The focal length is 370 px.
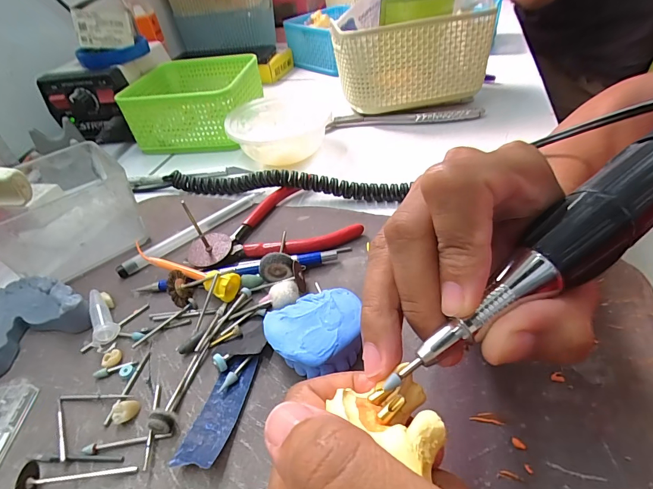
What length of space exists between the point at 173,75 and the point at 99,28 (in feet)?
0.306

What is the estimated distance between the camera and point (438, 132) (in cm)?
39.4

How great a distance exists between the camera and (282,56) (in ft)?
1.821

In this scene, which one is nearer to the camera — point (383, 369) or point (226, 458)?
point (383, 369)

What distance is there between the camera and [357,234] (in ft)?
0.892

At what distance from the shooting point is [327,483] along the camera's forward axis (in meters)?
0.080

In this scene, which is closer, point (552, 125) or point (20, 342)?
point (20, 342)

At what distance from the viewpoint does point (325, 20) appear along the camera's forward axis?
55.2 centimetres

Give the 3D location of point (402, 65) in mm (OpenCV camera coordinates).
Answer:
(77, -183, 378)

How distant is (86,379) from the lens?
209mm

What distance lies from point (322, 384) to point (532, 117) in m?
0.389

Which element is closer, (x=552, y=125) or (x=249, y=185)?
(x=249, y=185)

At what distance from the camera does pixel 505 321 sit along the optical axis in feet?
0.382

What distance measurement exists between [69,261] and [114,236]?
0.036m

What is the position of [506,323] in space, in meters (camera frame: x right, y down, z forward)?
(0.056, 0.025, 0.116)

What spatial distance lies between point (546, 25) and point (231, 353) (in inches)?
43.30

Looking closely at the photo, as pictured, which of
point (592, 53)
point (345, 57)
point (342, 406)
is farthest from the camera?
point (592, 53)

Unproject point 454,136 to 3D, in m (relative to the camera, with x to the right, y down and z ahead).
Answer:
(0.133, -0.112, 0.387)

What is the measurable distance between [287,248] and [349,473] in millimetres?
196

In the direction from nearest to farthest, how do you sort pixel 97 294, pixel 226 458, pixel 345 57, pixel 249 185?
pixel 226 458
pixel 97 294
pixel 249 185
pixel 345 57

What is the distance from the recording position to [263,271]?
240 mm

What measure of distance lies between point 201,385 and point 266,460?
0.055 meters

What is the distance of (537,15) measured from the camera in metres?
0.881
